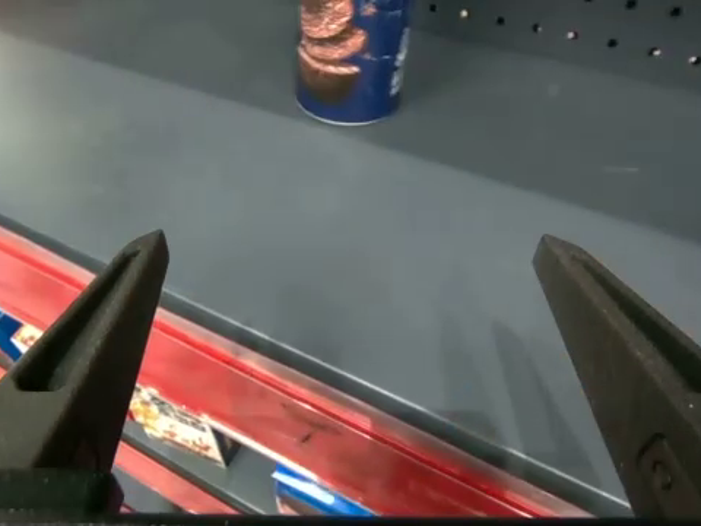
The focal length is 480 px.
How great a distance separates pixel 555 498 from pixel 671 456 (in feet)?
0.306

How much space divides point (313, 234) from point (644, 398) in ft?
0.514

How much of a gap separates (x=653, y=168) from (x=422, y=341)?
17.4 centimetres

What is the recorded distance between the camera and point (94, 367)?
0.078 meters

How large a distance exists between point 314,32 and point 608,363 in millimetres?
213

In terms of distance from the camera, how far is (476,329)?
0.645ft

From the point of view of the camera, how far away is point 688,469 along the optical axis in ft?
0.246

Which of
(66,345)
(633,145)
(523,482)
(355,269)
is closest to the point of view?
(66,345)

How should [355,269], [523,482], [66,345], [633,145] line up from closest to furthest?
[66,345], [523,482], [355,269], [633,145]

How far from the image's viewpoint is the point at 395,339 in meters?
0.191

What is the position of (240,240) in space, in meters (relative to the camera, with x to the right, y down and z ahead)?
(-0.051, -0.010, 0.215)

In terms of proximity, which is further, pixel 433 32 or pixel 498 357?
pixel 433 32

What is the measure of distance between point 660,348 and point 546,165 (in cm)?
19.0

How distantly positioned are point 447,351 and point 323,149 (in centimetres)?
13.0

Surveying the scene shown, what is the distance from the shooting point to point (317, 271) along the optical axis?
0.208m

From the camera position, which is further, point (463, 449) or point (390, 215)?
point (390, 215)

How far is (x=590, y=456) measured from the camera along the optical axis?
0.553 ft

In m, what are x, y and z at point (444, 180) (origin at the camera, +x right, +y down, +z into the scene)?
(0.048, -0.043, 0.250)

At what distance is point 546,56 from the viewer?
33.4 cm

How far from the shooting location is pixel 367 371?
0.593 ft

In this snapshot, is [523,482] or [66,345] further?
[523,482]

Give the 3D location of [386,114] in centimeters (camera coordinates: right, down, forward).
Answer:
(2.0, -8.7, 28.1)

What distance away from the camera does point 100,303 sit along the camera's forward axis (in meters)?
0.092
